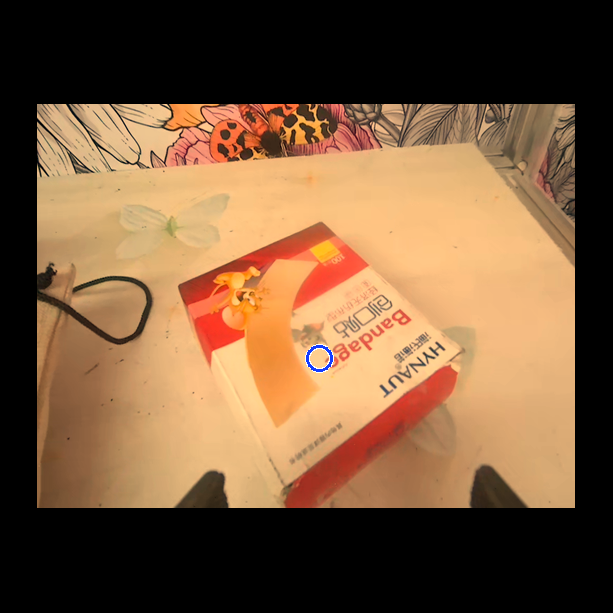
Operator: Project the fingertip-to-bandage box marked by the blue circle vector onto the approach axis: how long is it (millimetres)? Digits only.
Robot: 81
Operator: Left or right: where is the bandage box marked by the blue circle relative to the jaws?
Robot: left
